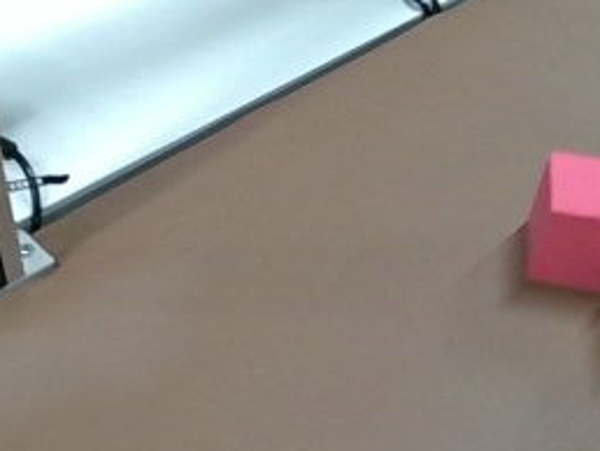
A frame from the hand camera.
Report the depth value at pixel (519, 187). Give it in mm. Tell me briefly.
Answer:
About 666 mm.
Is pixel (236, 308) set back farther from the camera than pixel (226, 145)? True or false?
Answer:
false
Estimate the camera's range to pixel (501, 215). Give it in mm. Tell me briefly.
Answer:
Depth: 642 mm.
What's nearer the camera in this picture, pixel (89, 68) or pixel (75, 421)? Answer in a sentence.
Answer:
Pretty sure it's pixel (75, 421).
What is the depth value of pixel (391, 103), in mm? Tell me briefly.
Answer:
735 mm.
Roughly how far is pixel (519, 187) from pixel (391, 103) in the actual scene, in mm? Tell me briefly.
Answer:
About 130 mm apart.
